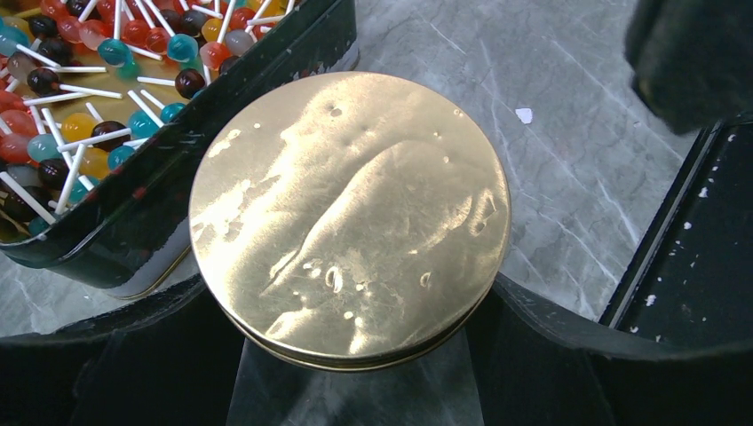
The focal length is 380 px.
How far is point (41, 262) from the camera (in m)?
0.111
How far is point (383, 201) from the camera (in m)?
0.096
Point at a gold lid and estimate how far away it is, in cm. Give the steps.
Pixel: (349, 210)
Edge pixels: (201, 270), (502, 169)
Apparent size = sqrt((502 - 201)^2 + (270 - 169)^2) = 317 px
True size ≈ 7.8 cm
Depth = focal length * true size / apparent size = 380 * 7.8 / 317 = 9.4 cm
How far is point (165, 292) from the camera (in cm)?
9.8
